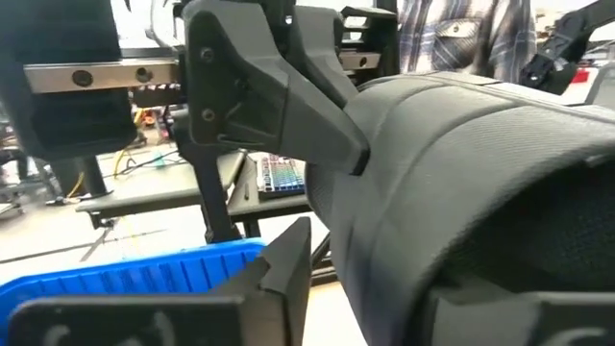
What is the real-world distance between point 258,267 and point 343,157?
0.053 meters

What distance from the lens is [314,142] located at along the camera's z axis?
0.115 m

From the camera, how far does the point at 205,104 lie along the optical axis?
12.5 cm

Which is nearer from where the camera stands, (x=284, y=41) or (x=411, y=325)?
(x=411, y=325)

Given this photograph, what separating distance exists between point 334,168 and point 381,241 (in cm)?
3.5

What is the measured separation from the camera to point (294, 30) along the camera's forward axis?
5.23 inches

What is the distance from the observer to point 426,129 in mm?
88

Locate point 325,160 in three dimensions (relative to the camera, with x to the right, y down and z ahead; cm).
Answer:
(0.5, -0.6, 11.4)

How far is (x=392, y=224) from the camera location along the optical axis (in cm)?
8.5

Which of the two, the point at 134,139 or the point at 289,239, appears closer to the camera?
the point at 289,239

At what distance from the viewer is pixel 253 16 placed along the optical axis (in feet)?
0.388

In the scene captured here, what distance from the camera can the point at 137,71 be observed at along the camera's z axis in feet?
0.380

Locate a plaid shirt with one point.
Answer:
(461, 38)

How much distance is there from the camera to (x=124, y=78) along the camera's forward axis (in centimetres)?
11.2

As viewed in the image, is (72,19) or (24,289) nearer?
(72,19)

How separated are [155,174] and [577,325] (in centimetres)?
111.6

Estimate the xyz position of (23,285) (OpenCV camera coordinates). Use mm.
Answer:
(-425, 163, 456)

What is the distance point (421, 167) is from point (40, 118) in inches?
4.97
